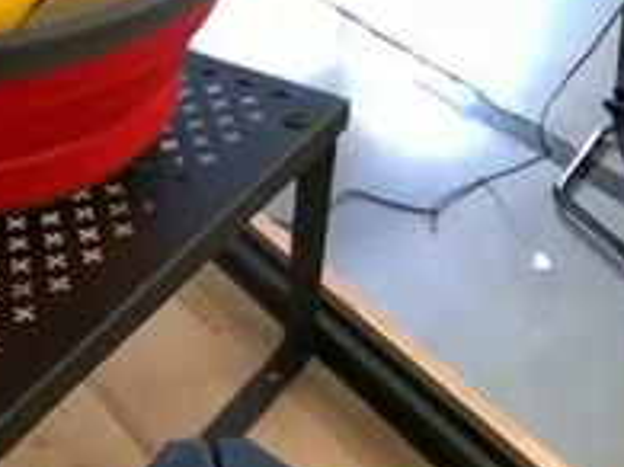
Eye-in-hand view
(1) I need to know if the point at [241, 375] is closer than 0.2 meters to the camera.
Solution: No.
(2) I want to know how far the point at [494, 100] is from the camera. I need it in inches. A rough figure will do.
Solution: 91 inches.
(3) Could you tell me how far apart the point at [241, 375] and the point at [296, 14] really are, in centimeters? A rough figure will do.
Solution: 224 centimeters.
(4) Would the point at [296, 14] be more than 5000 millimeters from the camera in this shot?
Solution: No.
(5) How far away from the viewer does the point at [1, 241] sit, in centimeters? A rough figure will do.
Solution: 32 centimeters.
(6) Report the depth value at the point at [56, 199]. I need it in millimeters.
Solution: 339 millimeters.
